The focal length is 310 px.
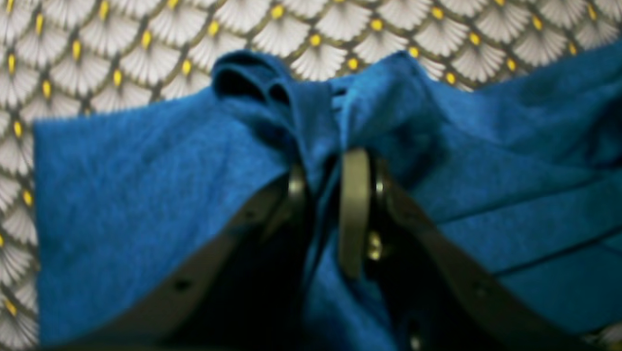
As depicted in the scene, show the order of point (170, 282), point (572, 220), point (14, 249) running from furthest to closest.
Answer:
point (14, 249)
point (572, 220)
point (170, 282)

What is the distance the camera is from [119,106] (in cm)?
18.0

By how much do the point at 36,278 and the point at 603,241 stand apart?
30.1 centimetres

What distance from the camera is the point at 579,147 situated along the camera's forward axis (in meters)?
0.15

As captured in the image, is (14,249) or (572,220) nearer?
(572,220)

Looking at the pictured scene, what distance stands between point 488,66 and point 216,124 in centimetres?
15.8

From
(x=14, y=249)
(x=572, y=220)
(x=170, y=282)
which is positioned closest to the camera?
(x=170, y=282)

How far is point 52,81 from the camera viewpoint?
18.1 centimetres

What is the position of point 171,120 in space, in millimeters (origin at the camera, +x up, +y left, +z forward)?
(27, 69, 162)

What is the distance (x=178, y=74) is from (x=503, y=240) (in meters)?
0.19

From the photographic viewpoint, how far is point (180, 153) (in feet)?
0.53

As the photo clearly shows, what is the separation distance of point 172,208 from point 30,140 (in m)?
0.09

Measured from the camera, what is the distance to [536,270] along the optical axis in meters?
0.15

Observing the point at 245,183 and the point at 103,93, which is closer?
the point at 245,183

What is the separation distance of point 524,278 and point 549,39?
143 millimetres

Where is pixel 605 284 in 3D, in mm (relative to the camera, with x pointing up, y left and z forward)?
(-56, -153, 149)

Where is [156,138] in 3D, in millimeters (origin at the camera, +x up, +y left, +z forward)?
(18, 76, 161)

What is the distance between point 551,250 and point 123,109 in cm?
23.5

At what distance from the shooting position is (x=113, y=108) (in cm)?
17.9

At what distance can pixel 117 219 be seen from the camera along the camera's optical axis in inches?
6.32

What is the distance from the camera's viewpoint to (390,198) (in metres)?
0.09

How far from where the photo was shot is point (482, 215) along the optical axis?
0.15 metres

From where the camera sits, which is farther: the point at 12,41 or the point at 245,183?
the point at 12,41
